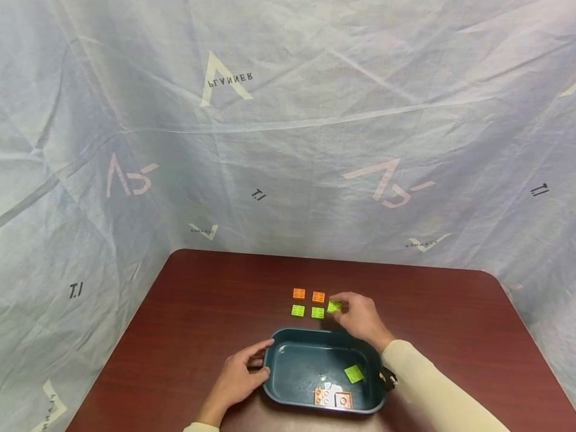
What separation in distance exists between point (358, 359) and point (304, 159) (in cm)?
50.4

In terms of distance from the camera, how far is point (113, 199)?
1.926ft

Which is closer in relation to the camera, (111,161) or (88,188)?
(88,188)

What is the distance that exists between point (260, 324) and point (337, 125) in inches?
22.38

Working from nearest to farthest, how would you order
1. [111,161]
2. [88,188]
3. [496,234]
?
[88,188] → [111,161] → [496,234]

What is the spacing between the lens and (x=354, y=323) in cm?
56.4

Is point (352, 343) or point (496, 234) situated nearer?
point (352, 343)

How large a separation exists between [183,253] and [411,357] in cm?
73.9

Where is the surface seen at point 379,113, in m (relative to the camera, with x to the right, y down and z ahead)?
(0.160, -0.201, 0.504)

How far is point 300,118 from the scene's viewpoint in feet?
1.67

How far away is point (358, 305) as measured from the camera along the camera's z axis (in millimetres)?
573

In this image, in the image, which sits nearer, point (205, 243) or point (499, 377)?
point (499, 377)

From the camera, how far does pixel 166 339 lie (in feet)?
2.32

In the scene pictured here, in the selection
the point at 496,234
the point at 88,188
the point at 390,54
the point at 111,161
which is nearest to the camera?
the point at 390,54

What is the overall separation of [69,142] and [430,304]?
35.94 inches

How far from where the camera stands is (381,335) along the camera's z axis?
1.742 feet

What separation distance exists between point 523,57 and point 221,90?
472mm

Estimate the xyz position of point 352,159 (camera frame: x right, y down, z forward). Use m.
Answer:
(0.131, -0.127, 0.578)

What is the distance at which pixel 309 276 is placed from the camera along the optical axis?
0.88 m

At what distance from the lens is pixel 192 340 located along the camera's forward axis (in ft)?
2.31

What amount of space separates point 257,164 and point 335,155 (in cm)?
16.2

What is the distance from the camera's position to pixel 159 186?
722 millimetres

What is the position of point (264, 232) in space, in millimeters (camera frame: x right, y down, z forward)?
(-67, 51, 797)
